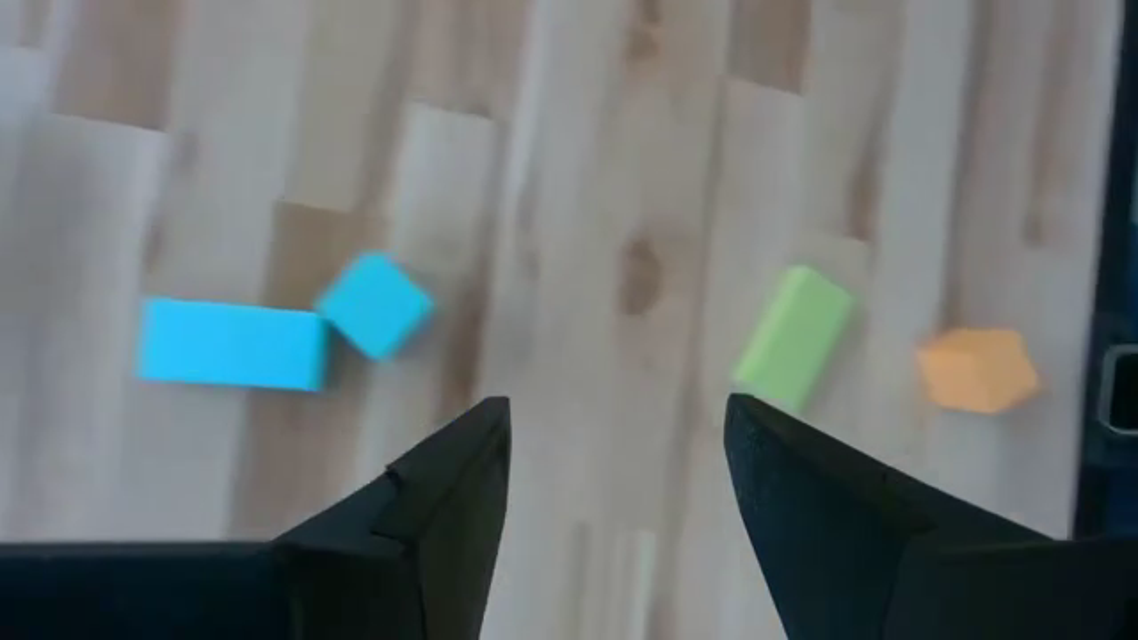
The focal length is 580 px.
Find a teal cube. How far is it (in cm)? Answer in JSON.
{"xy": [379, 304], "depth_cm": 20.4}
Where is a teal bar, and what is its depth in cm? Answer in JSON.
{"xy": [233, 344], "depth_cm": 20.8}
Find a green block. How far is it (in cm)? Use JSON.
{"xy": [793, 335], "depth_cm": 25.4}
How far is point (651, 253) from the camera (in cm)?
25.5
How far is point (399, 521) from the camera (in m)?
0.061
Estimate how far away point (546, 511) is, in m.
0.244
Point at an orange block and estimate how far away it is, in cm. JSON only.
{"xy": [977, 370], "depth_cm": 25.6}
